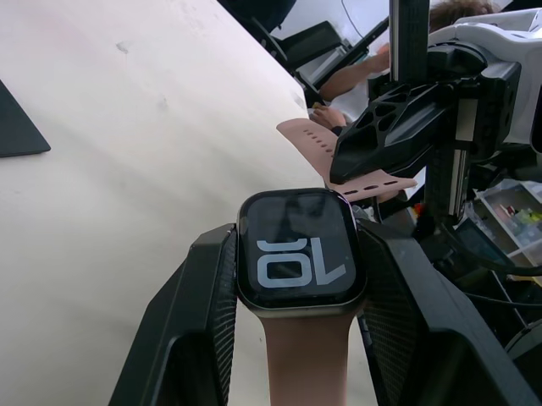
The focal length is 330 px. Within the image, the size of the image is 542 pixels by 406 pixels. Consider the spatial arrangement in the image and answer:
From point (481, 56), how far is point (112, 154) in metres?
0.184

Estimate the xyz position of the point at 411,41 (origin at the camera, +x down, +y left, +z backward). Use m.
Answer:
(-0.064, -0.056, -0.131)

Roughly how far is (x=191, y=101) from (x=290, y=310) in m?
0.246

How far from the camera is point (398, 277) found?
6.6 cm

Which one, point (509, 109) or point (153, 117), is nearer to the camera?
point (509, 109)

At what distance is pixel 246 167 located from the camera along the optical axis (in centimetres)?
28.3

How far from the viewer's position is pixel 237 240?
95mm

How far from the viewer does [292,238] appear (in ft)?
0.305

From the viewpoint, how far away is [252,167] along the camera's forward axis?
0.290m

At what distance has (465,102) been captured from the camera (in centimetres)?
13.5

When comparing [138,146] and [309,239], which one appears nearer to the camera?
[309,239]

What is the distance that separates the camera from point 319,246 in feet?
0.297

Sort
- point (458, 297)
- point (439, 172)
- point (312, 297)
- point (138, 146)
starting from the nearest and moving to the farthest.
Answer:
point (458, 297)
point (312, 297)
point (439, 172)
point (138, 146)

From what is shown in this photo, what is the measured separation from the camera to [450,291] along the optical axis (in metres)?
0.062

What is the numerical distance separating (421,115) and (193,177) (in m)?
0.145

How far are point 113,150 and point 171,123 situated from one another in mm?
67

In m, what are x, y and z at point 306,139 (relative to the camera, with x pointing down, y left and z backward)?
(-0.028, -0.016, -0.149)

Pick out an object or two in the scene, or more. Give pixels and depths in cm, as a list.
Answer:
- pink-tan strap (373, 181): 11.4 cm
